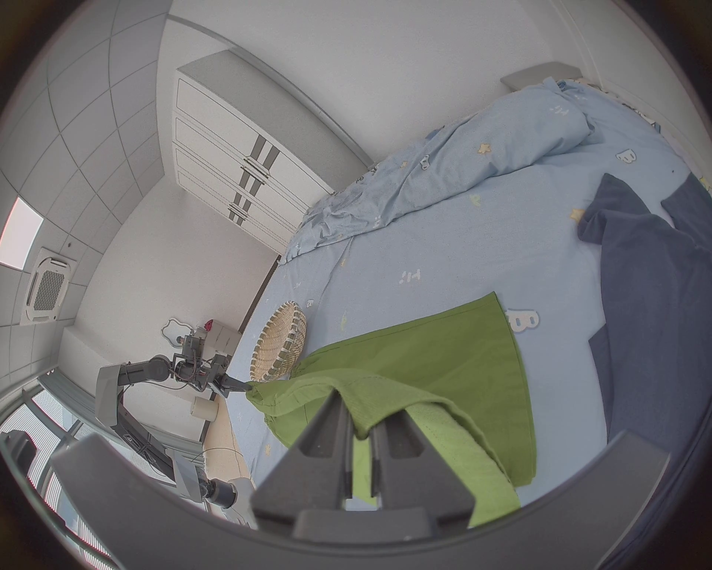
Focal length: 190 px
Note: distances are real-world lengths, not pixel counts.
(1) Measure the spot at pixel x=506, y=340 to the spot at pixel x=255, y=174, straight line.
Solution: 69.9 inches
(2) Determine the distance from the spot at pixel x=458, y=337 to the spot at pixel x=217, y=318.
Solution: 147.4 inches
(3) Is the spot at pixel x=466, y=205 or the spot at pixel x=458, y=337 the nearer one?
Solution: The spot at pixel x=458, y=337
